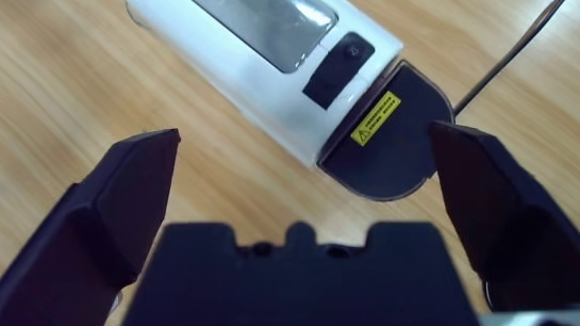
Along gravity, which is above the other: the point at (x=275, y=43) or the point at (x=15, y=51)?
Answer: point at (x=275, y=43)
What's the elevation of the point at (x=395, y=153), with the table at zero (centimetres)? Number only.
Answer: 16.7
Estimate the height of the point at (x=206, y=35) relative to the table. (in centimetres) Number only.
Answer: 20.7
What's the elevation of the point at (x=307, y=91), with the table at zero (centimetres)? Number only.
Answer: 21.6
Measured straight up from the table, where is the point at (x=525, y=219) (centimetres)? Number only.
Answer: 32.7
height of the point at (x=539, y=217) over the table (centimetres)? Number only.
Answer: 32.9
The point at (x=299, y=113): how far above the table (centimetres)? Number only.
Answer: 20.6
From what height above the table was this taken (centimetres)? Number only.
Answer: 40.2
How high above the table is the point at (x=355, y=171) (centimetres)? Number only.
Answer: 16.7
